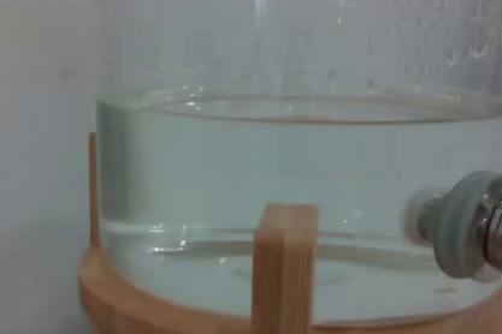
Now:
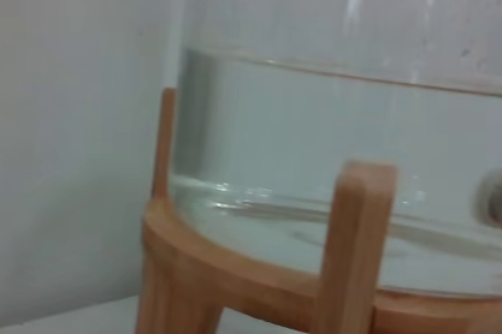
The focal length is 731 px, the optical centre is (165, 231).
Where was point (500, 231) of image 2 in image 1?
[431, 250]
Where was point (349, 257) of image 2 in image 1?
[278, 310]
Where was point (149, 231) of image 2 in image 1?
[85, 290]
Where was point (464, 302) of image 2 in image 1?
[404, 327]
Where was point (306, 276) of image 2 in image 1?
[245, 322]
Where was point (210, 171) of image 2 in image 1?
[138, 220]
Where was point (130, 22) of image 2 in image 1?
[50, 63]
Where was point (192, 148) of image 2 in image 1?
[117, 198]
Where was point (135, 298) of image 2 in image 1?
out of view
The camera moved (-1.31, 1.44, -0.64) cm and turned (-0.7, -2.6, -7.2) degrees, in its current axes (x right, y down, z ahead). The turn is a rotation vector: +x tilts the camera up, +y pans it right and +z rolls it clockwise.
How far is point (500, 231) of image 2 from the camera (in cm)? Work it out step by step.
In image 1: (431, 250)
Lens distortion: small
Without the rotation = (431, 250) rotated by (0.7, 2.6, 7.2) degrees = (465, 277)
Disparity in y = 277 − 231 = 46 px
Pixels from centre = 277 − 231 = 46 px
Depth = (focal length × move down − pixels from centre × move ahead) / disparity = (731 × 1.44 − 46 × (-0.64)) / 46 = (1052.64 − (-29.44)) / 46 = 1082.08 / 46 = 23.5 cm
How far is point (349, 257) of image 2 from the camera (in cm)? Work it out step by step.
In image 1: (278, 310)
Lens distortion: small
Without the rotation = (278, 310) rotated by (0.7, 2.6, 7.2) degrees = (302, 317)
Disparity in y = 317 − 257 = 60 px
Pixels from centre = 317 − 231 = 86 px
Depth = (focal length × move down − pixels from centre × move ahead) / disparity = (731 × 1.44 − 86 × (-0.64)) / 60 = (1052.64 − (-55.04)) / 60 = 1107.68 / 60 = 18.5 cm
